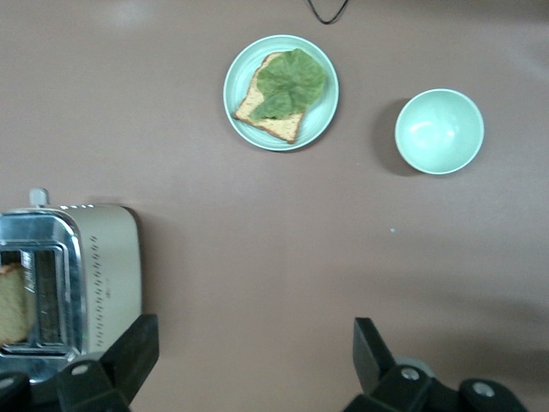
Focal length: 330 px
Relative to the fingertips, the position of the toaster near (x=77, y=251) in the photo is higher.
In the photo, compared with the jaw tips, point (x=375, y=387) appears lower.
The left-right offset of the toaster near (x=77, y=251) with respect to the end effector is 26.9 cm left.
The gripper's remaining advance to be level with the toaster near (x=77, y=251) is 29.5 cm.
